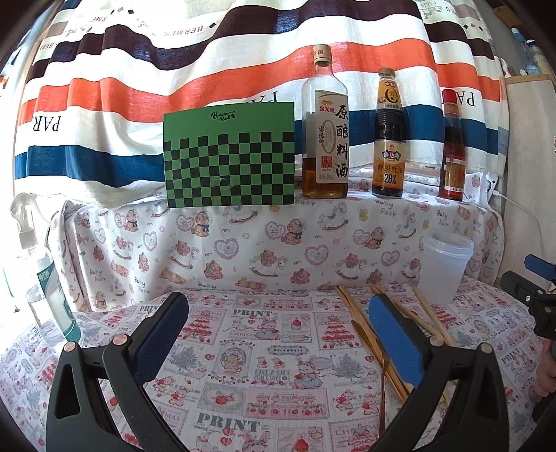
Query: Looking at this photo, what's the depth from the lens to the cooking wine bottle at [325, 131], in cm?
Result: 27.4 centimeters
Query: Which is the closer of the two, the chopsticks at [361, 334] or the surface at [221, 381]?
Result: the surface at [221, 381]
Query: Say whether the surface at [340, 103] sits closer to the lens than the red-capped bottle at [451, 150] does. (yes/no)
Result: yes
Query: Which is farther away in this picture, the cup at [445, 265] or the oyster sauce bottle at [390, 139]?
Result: the oyster sauce bottle
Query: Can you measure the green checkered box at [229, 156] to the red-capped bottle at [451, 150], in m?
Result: 0.444 meters
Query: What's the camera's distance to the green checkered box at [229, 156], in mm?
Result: 249 millimeters
